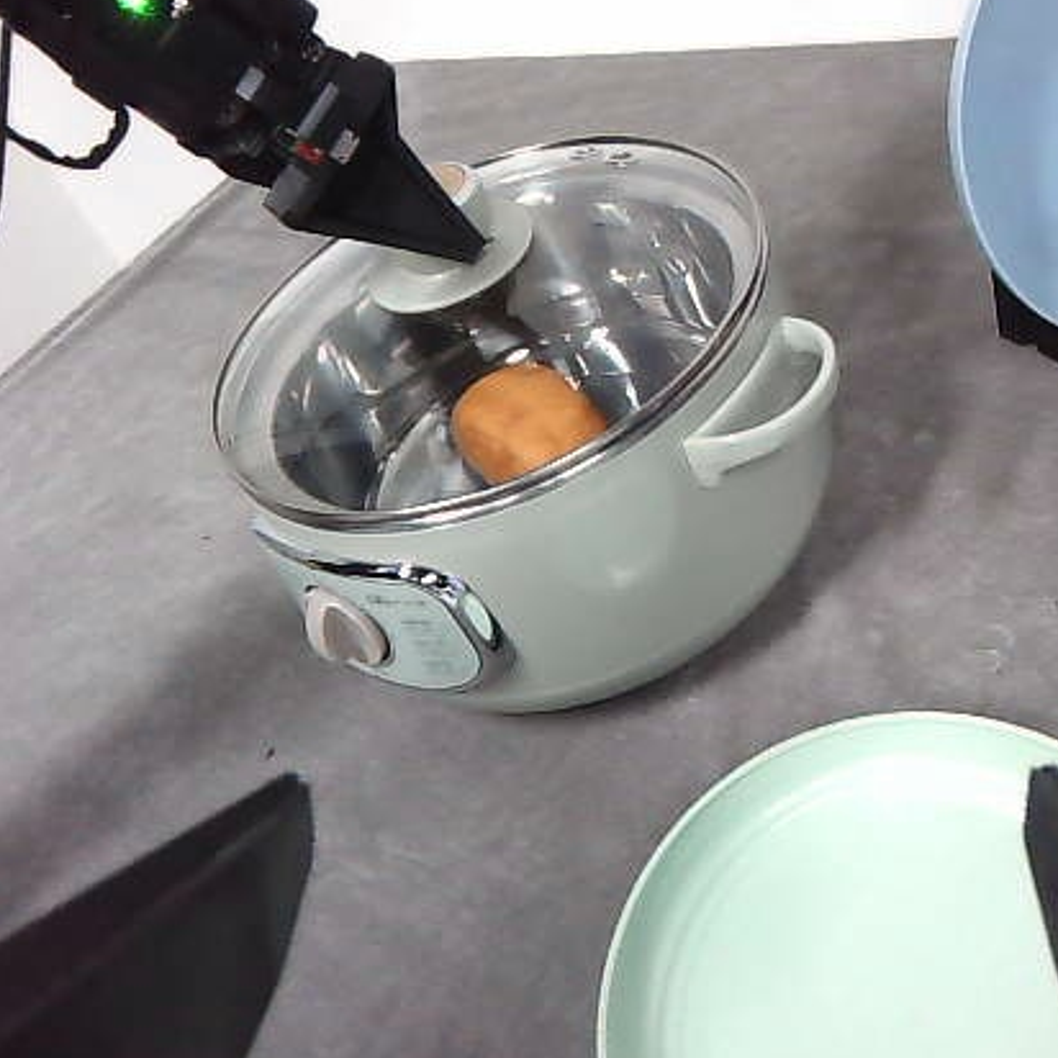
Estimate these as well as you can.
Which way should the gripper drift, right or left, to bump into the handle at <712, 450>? right
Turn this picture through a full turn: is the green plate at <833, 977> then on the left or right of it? right
